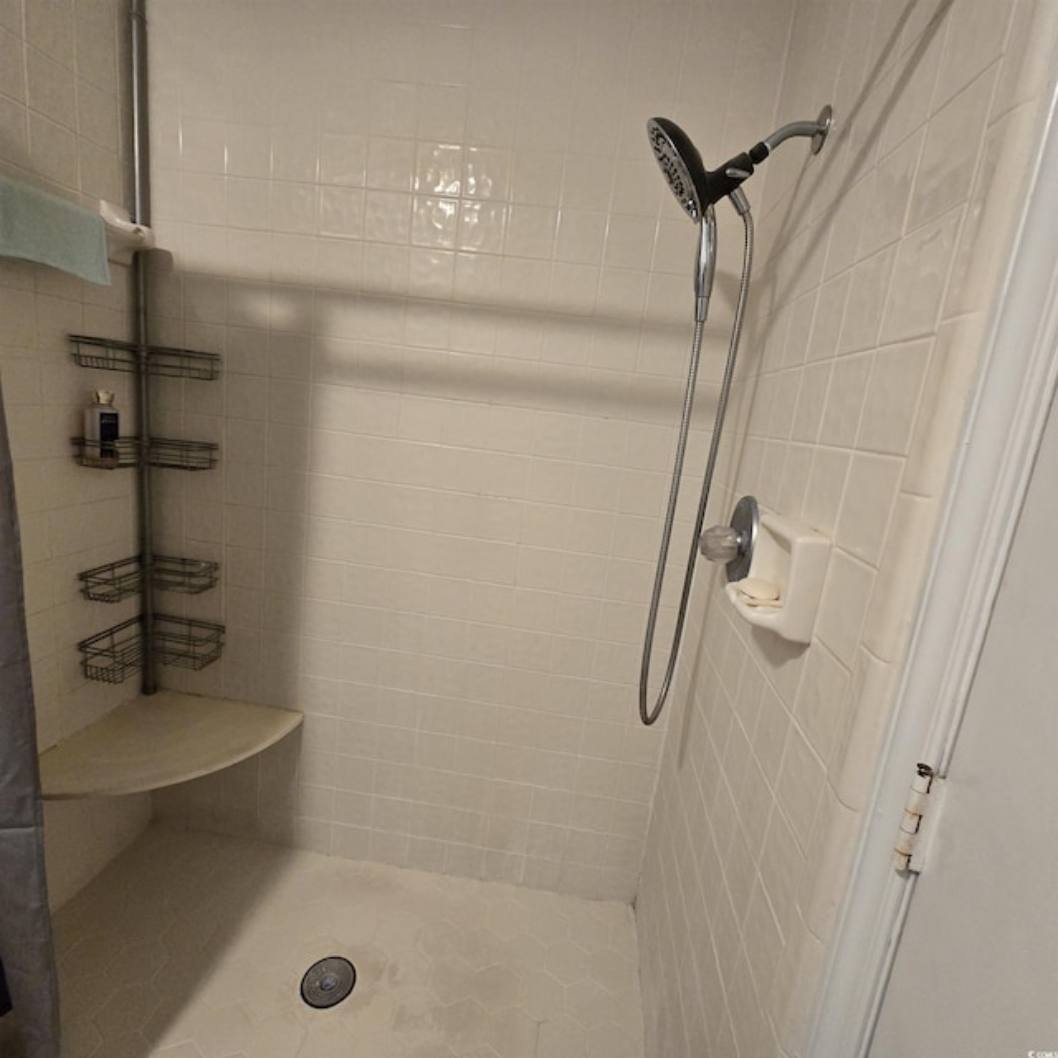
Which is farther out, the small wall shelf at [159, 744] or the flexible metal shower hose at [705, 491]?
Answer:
the small wall shelf
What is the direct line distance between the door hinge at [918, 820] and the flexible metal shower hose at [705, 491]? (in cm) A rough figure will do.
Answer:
53 centimeters
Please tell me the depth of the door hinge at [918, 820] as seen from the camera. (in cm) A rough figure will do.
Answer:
56 centimeters
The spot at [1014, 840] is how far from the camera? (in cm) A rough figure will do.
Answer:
49 centimeters
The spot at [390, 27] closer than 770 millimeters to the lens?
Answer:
no
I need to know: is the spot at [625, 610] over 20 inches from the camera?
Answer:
yes
